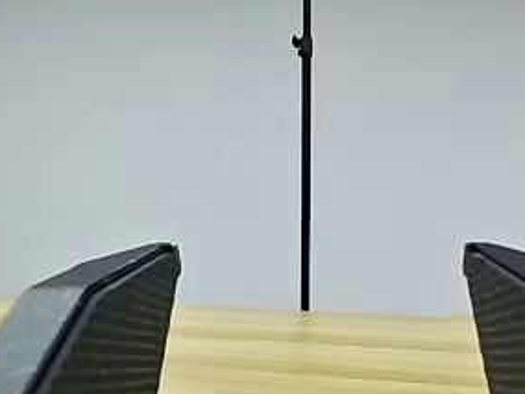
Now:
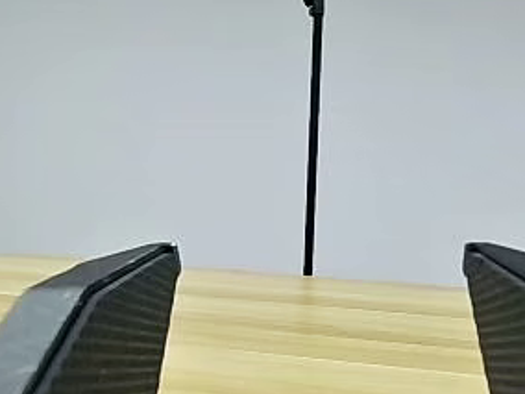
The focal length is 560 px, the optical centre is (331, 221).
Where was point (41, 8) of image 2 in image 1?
[41, 52]
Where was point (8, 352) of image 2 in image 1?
on the gripper
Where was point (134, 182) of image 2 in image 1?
[134, 218]
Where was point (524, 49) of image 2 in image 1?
[515, 75]
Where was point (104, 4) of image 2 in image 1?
[102, 46]
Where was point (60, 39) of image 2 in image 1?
[59, 81]
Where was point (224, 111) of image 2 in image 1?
[222, 146]
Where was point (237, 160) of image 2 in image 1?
[236, 193]
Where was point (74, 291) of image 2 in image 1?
on the gripper
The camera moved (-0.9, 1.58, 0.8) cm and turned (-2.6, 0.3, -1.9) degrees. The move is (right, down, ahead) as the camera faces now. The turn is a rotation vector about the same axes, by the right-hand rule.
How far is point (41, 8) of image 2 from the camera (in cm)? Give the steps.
In image 1: (41, 52)
Lens distortion: small
Without the rotation = (41, 52) rotated by (2.6, -0.3, 1.9) degrees = (39, 14)
Disparity in y = 14 − 8 = 6 px, too small to triangulate
Estimated depth ≈ 190.1 cm
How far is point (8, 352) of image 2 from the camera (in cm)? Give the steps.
In image 1: it moves with the camera, so can't triangulate
Estimated depth ≈ 6.3 cm
